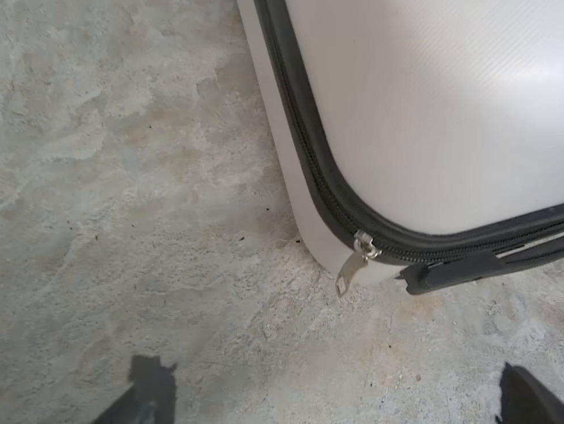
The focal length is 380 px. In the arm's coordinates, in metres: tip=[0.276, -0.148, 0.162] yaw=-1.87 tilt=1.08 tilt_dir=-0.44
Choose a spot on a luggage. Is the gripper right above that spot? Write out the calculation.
Luggage: pixel (547, 10)
Where the gripper would land: (267, 418)
Error right in the image ≈ 0.045 m
Error up in the image ≈ 0.078 m
Image right, in the arm's axes = (cos(yaw), sin(yaw)) = (cos(-1.87), sin(-1.87)) = (-0.295, -0.956)
Image up, in the arm's axes = (-sin(yaw), cos(yaw)) = (0.956, -0.295)
Move = error right × image right + error up × image up = 0.045 × (-0.295, -0.956) + 0.078 × (0.956, -0.295) = (0.061, -0.066) m
Goal = tip + move = (0.276, -0.148) + (0.061, -0.066) = (0.337, -0.214) m
Length of the move = √(0.061² + (-0.066)²) = 0.090 m
Lined up (within 0.02 m)? 0.090 ≥ 0.02, so no
